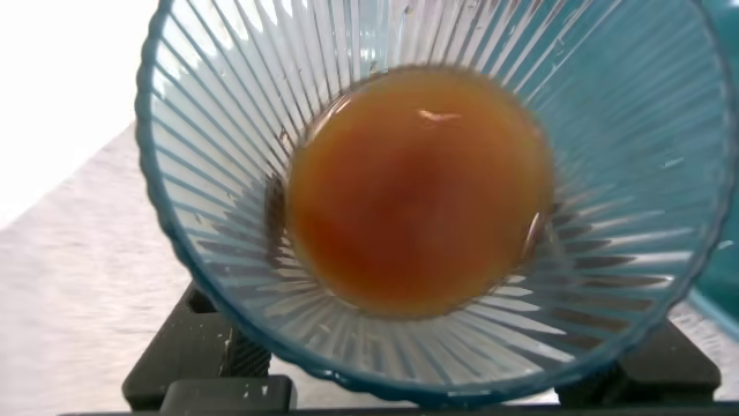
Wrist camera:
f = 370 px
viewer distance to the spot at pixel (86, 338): 35.5 cm
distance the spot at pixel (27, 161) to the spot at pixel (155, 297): 22.5 cm
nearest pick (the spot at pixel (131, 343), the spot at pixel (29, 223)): The spot at pixel (131, 343)
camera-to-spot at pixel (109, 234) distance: 37.9 cm
